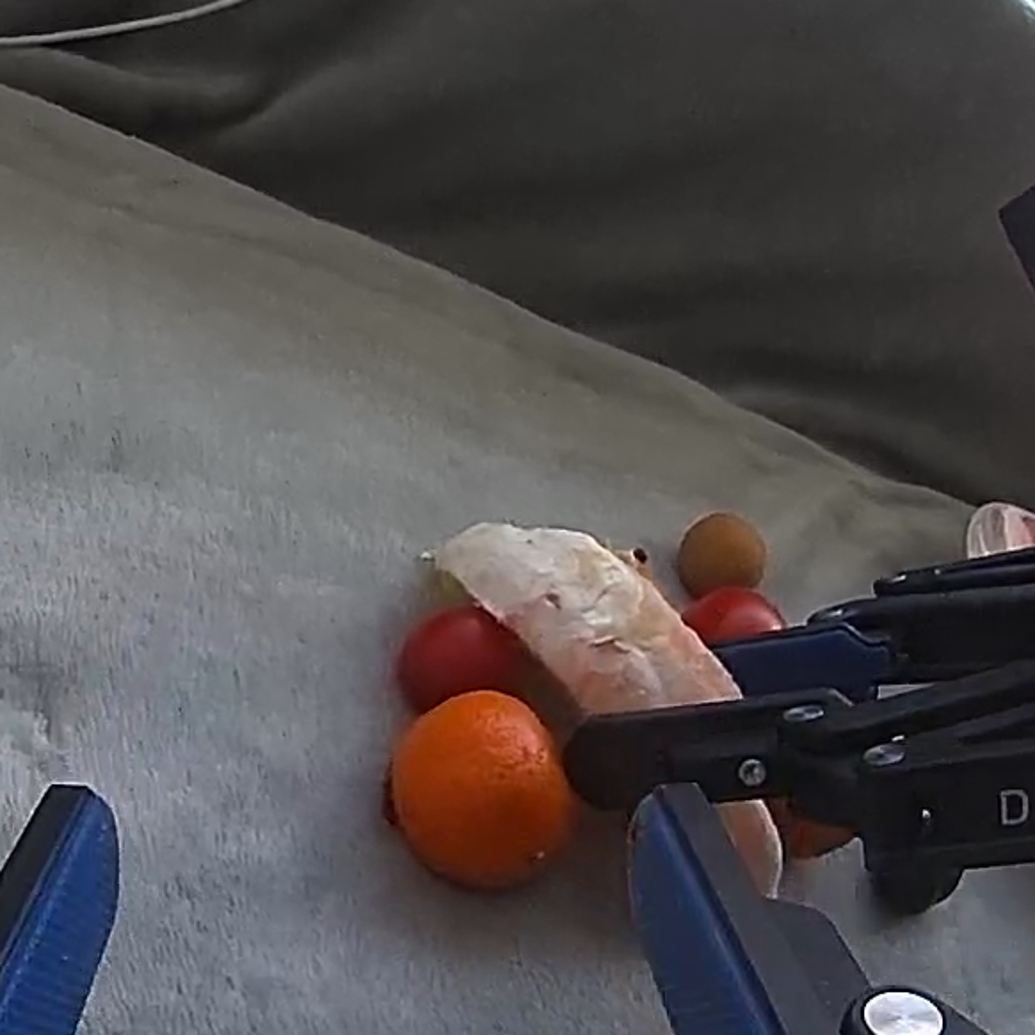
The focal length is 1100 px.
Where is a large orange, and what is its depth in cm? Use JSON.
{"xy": [481, 790], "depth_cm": 18.9}
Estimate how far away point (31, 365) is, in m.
0.239
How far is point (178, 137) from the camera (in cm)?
35.6
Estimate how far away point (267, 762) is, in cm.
19.7
